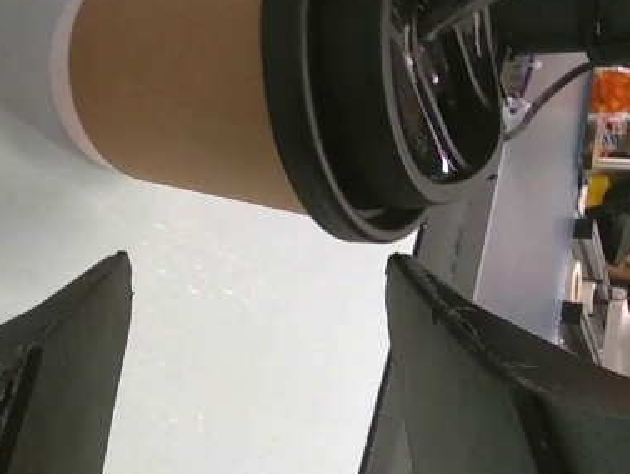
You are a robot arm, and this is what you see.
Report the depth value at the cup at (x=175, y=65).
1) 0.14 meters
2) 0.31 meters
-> 1)
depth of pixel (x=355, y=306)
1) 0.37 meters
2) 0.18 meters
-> 1)
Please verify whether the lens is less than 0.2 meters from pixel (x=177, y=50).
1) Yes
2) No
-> 1)
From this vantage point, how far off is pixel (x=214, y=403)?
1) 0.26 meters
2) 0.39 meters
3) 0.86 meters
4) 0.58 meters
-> 1)
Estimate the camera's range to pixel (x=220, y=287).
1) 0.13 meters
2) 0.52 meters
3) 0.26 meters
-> 3)
